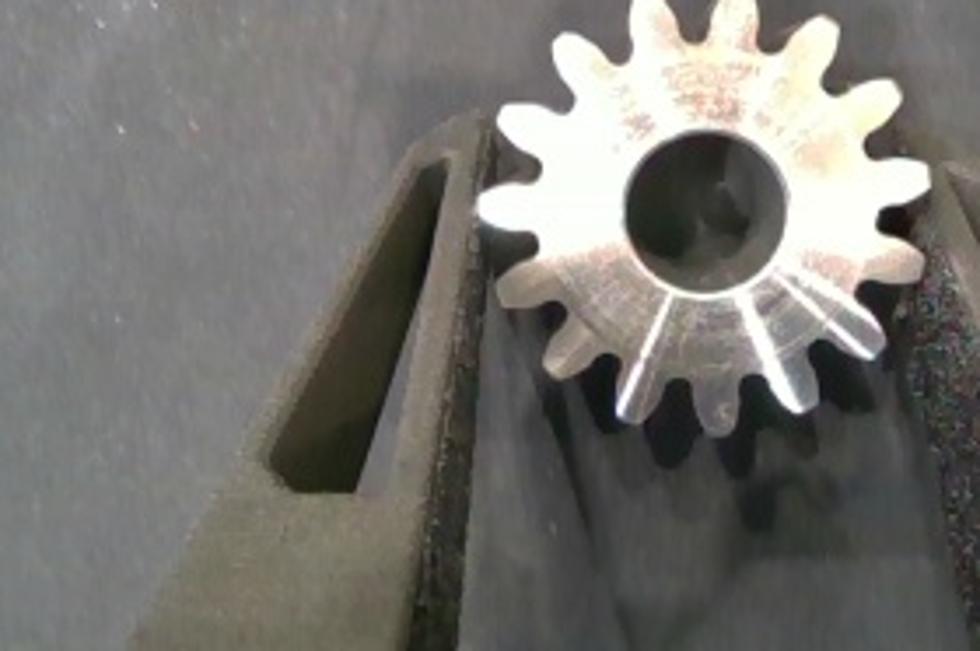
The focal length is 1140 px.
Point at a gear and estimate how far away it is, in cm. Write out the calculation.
Position in the image: (750, 281)
Edges: (553, 59), (845, 351)
Apparent size = sqrt((845 - 553)^2 + (351 - 59)^2) = 413 px
Real size ≈ 4.1 cm
Depth = focal length * real size / apparent size = 1140 * 4.1 / 413 = 11.3 cm
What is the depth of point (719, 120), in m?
0.11
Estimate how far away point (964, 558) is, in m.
0.10
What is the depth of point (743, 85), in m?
0.11
